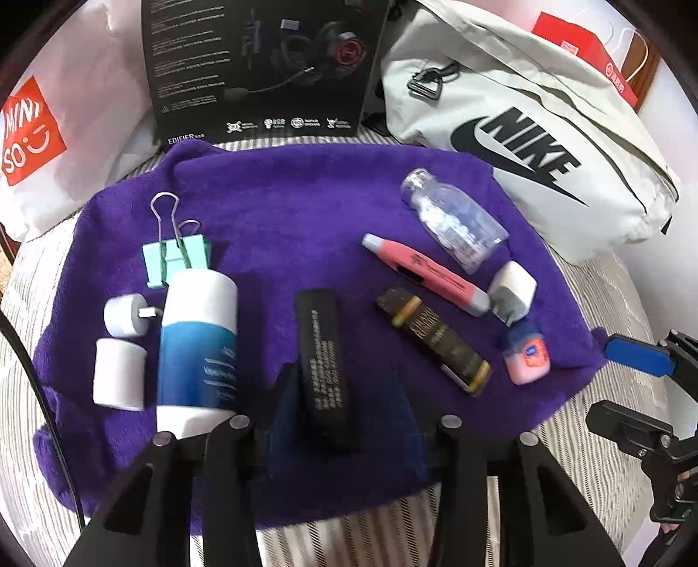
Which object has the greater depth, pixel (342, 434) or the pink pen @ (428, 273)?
pink pen @ (428, 273)
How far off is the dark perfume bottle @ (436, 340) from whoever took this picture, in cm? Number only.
13.4
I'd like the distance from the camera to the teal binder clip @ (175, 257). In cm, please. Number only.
12.9
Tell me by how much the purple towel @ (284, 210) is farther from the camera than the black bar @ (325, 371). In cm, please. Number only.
5.6
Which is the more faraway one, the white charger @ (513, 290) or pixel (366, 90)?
pixel (366, 90)
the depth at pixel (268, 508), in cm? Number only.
9.1
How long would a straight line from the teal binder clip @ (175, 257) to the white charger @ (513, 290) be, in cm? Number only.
20.1
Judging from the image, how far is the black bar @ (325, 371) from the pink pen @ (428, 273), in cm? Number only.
8.3
